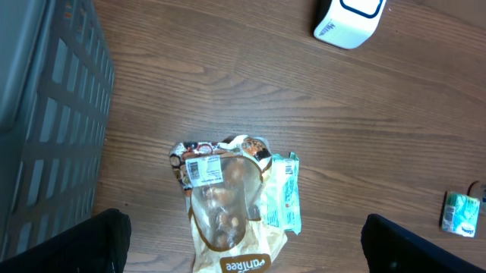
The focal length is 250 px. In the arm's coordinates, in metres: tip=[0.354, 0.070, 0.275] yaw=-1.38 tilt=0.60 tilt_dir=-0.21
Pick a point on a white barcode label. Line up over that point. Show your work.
White barcode label: at (203, 167)
Where the gripper would land: (195, 177)
Error right in the picture ≈ 0.010 m
Error up in the picture ≈ 0.014 m
Picture right, in the arm's axes = (cos(yaw), sin(yaw)) = (cos(-1.38), sin(-1.38)) = (0.190, -0.982)
Picture up, in the arm's axes = (-sin(yaw), cos(yaw)) = (0.982, 0.190)
Move = error right · picture right + error up · picture up = 0.010 · (0.190, -0.982) + 0.014 · (0.982, 0.190) = (0.016, -0.007) m
Goal = tip + move = (0.354, 0.070) + (0.016, -0.007) = (0.370, 0.063) m
Length of the move = √(0.016² + (-0.007)²) = 0.017 m
Lined up before the move (within 0.02 m)? 0.017 < 0.02, so yes
